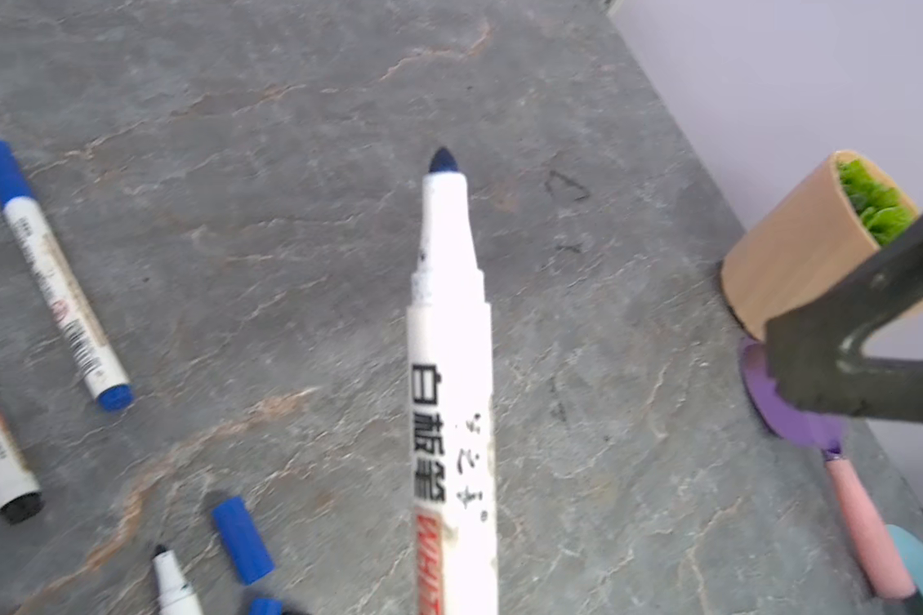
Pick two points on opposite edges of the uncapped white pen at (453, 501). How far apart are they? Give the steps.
True span: about 1.3 cm
Edges: (413, 503), (495, 500)
Span in pixels = sqrt((495 - 413)^2 + (503 - 500)^2) = 82 px
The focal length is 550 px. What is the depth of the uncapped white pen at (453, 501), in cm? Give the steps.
Distance from the camera = focal length * true span / span in pixels = 550 * 1.3 / 82 = 8.7 cm
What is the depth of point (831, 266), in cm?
41.4
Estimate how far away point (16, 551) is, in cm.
20.9
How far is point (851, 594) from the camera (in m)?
0.41
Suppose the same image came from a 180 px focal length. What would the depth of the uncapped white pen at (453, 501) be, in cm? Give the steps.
Distance from the camera = focal length * true span / span in pixels = 180 * 1.3 / 82 = 2.9 cm
